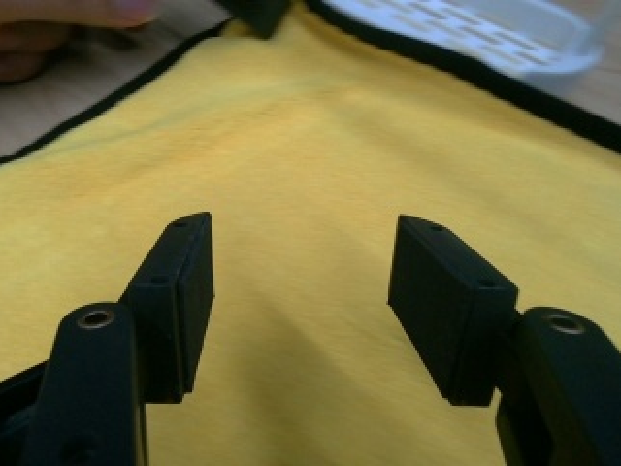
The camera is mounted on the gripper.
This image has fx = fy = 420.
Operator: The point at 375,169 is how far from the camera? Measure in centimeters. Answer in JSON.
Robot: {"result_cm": 17.7}
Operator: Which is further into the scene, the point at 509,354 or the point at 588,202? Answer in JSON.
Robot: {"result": "point at 588,202"}
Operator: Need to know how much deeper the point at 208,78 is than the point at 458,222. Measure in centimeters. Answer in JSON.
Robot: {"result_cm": 2.7}
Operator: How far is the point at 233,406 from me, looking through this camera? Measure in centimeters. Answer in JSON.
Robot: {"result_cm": 11.9}
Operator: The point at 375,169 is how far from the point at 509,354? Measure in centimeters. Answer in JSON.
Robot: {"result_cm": 11.4}
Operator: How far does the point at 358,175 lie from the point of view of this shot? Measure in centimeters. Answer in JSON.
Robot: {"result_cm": 17.4}
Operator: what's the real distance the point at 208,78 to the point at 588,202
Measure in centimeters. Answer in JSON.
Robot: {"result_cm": 17.3}
